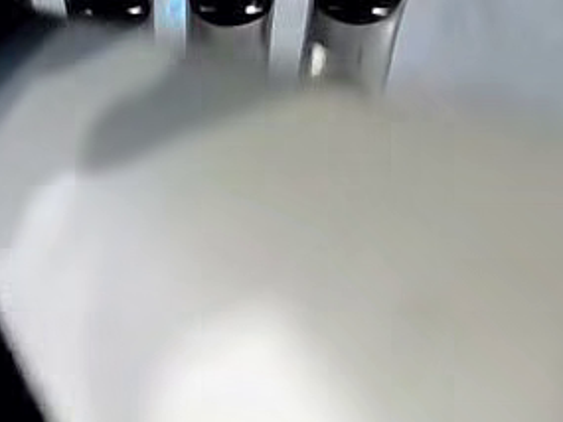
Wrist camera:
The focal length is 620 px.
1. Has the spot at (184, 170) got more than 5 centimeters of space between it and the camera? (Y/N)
Y
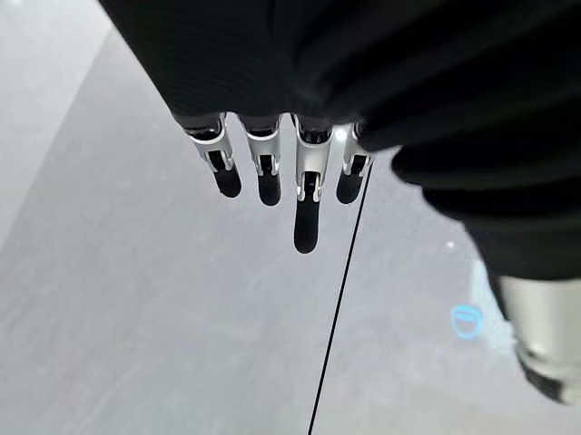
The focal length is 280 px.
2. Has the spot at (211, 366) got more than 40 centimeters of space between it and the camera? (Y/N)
Y
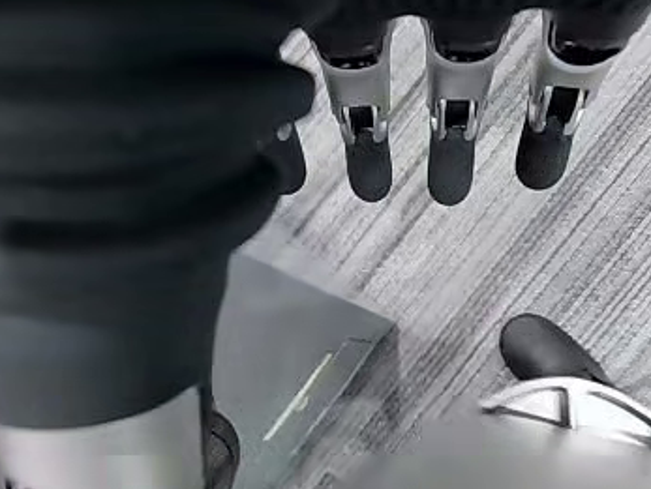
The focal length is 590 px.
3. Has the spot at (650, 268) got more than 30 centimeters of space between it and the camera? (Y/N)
Y
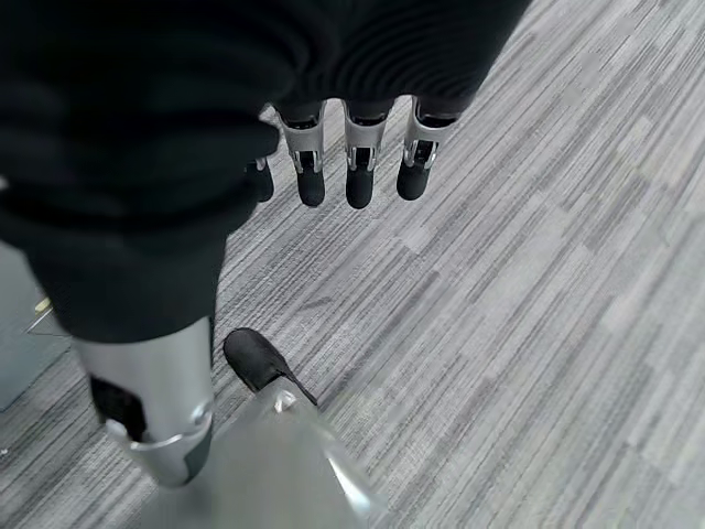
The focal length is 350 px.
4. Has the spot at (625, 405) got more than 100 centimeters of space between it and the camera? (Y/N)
N
